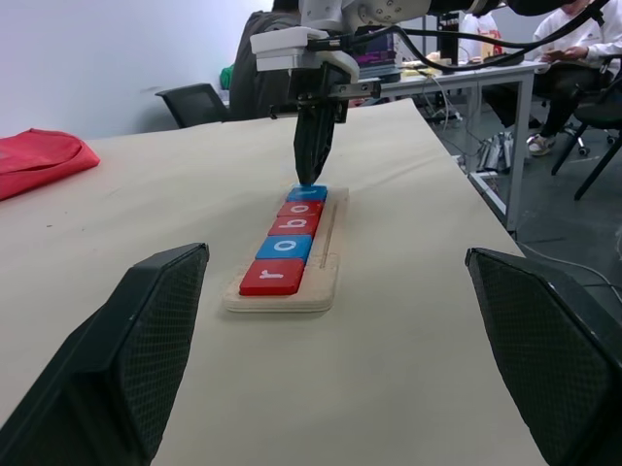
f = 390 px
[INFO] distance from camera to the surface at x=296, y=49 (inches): 12.2
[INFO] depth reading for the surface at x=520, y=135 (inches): 55.0
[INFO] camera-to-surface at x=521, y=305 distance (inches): 3.0
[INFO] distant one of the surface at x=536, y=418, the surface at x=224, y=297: surface at x=224, y=297
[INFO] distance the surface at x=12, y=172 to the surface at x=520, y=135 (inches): 58.9
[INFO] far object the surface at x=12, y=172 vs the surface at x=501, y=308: surface at x=12, y=172
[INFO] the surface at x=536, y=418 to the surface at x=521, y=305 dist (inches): 0.8
